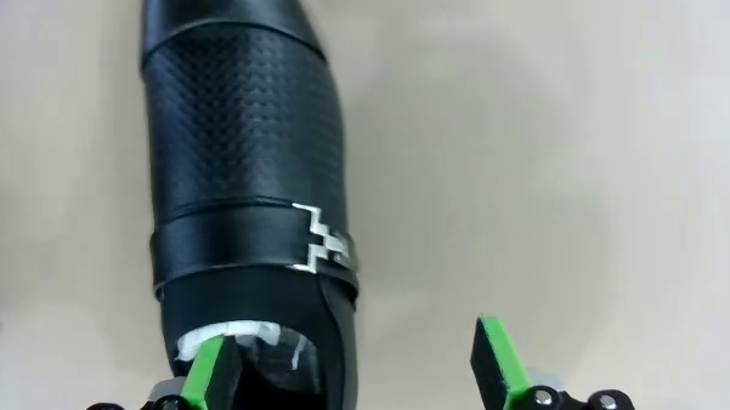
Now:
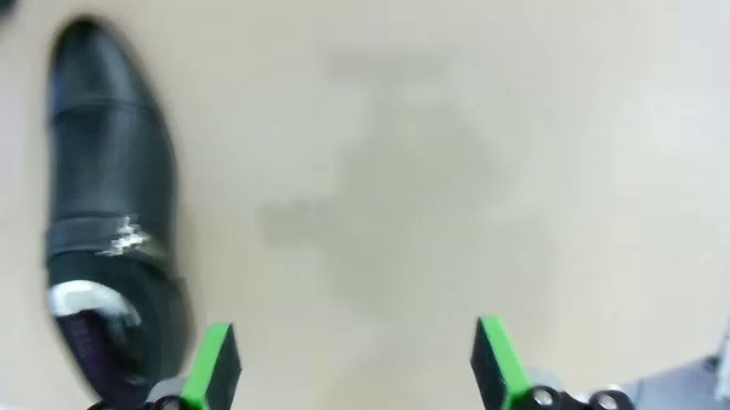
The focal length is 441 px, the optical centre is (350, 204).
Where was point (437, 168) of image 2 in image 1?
out of view
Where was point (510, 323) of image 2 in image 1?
out of view
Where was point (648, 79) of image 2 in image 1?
[690, 317]
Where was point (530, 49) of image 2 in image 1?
[564, 340]
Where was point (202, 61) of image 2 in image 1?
hidden
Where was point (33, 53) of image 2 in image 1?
[34, 365]
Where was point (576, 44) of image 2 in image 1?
[618, 317]
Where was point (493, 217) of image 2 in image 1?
out of view
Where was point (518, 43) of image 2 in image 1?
[551, 339]
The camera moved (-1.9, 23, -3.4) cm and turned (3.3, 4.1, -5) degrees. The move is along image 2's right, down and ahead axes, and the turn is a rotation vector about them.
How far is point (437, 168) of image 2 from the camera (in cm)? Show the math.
In image 1: out of view, so can't triangulate
Depth ≈ 31.1 cm
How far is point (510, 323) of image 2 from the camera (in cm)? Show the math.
In image 1: out of view, so can't triangulate
Depth ≈ 34.7 cm
